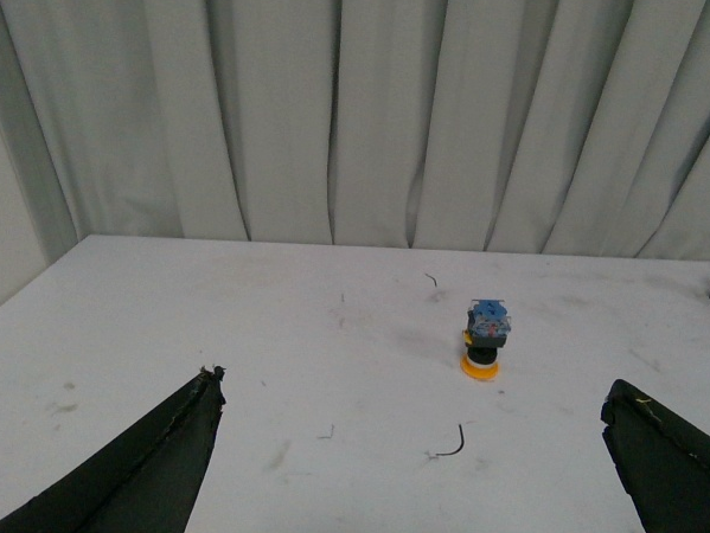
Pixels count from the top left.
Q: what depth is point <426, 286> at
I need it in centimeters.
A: 61.5 cm.
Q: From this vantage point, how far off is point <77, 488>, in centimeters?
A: 6.6 cm.
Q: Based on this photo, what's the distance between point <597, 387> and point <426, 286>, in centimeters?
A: 23.5 cm.
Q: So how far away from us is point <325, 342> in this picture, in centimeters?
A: 51.5 cm.
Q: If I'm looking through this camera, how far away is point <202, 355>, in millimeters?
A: 493 mm.
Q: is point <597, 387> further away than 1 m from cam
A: No.
